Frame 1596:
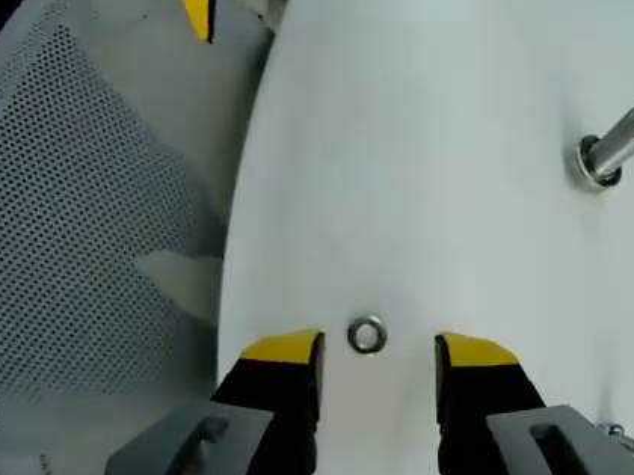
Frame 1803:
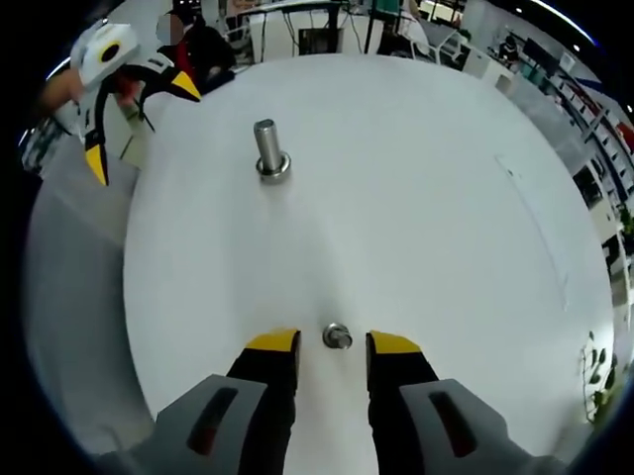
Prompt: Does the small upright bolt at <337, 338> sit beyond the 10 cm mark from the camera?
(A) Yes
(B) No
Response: A

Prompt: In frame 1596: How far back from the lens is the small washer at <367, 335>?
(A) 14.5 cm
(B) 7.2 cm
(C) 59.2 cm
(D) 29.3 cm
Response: A

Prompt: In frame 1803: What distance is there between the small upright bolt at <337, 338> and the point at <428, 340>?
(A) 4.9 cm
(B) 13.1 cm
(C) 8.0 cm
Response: C

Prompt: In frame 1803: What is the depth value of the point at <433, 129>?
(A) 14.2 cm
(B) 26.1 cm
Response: B

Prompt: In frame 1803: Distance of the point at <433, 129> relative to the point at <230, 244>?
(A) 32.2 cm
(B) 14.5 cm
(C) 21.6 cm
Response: A

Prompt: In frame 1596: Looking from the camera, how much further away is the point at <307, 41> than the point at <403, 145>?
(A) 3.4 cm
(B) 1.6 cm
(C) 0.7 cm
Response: A

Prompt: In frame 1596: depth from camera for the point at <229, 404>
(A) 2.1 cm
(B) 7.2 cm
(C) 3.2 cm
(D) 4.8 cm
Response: B

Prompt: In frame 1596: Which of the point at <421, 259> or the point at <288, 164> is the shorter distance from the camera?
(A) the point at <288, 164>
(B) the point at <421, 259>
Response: B

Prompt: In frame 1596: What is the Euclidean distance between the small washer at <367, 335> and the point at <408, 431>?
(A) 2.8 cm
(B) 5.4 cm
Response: B

